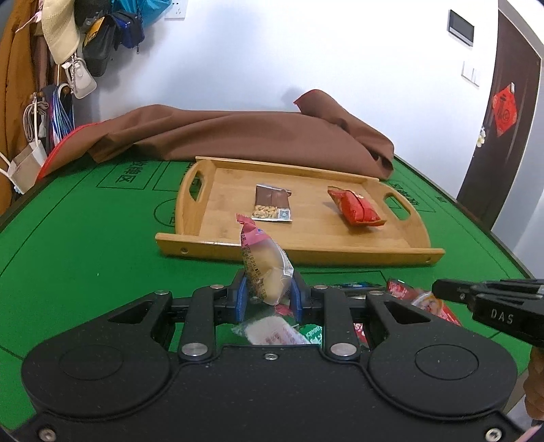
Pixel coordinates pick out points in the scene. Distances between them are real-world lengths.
the spot at (156, 108) distance from the spot at (259, 121):
25 cm
the spot at (259, 121) distance from lens:
56 cm
depth order the spot at (224, 253) vs the spot at (218, 8) - farther:
the spot at (218, 8)
